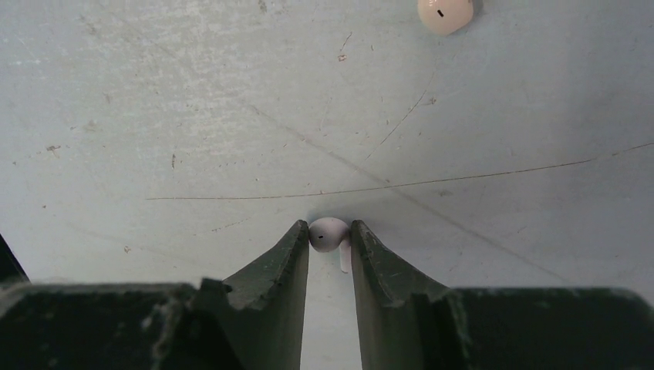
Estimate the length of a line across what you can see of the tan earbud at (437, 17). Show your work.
True size ≈ 1.7 cm
Edges: (419, 17), (472, 17)
Size in pixels = 472 - 419 = 53 px
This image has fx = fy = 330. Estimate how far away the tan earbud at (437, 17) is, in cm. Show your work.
Distance from the camera = focal length * true size / size in pixels = 330 * 1.7 / 53 = 10.6 cm
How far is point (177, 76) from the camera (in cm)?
13.0
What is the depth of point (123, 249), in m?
0.173
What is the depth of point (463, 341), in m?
0.032
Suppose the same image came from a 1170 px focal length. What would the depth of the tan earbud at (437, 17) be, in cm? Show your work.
Distance from the camera = focal length * true size / size in pixels = 1170 * 1.7 / 53 = 37.5 cm
